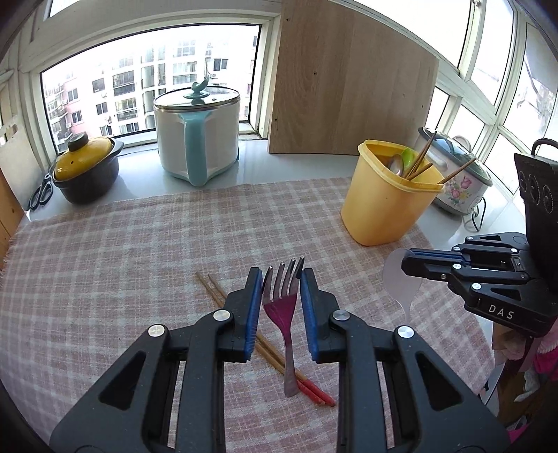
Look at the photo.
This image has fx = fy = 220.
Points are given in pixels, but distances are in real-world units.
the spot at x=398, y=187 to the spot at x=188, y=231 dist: 30cm
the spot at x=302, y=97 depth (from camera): 43cm
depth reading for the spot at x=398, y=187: 23cm
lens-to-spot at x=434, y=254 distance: 14cm
